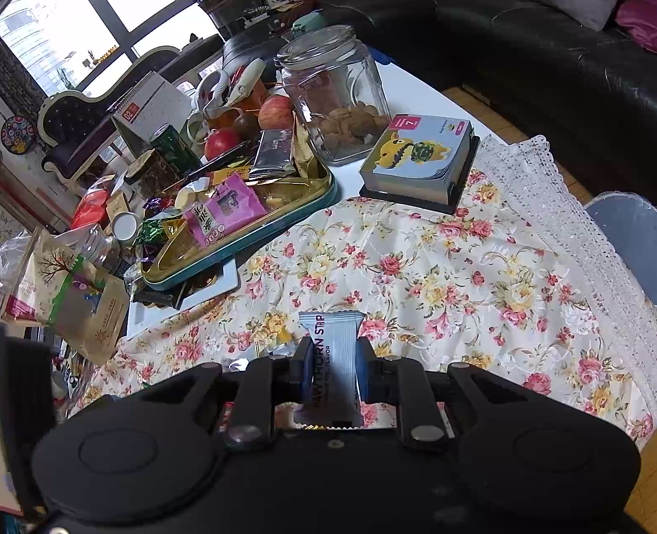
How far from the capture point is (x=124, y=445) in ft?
0.145

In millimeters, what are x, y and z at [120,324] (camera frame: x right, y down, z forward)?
(-333, 91, 412)

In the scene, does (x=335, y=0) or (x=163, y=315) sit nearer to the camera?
(x=163, y=315)

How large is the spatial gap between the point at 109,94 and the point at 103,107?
11.3 centimetres

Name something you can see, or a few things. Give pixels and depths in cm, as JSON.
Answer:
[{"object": "heaped teal tray", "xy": [264, 232], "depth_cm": 37.0}, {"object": "small boxed book", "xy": [417, 161], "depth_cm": 33.1}, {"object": "white hawthorn strip bar", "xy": [332, 358], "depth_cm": 12.7}]

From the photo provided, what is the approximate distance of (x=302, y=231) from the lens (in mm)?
362

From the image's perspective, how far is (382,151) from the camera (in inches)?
14.31

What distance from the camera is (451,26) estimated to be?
0.665 meters

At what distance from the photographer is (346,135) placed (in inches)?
15.82

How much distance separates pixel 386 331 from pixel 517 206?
0.199 metres

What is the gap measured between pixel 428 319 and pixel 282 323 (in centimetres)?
15.1

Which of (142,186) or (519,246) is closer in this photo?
(519,246)

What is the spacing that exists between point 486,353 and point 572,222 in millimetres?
173

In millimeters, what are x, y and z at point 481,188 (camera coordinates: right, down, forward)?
(174, -89, 317)

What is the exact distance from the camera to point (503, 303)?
0.249 meters

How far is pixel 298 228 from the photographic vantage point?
365 mm

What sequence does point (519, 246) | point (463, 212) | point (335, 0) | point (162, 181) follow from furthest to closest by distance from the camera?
point (335, 0) > point (162, 181) > point (463, 212) > point (519, 246)

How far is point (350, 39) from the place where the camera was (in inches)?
12.07
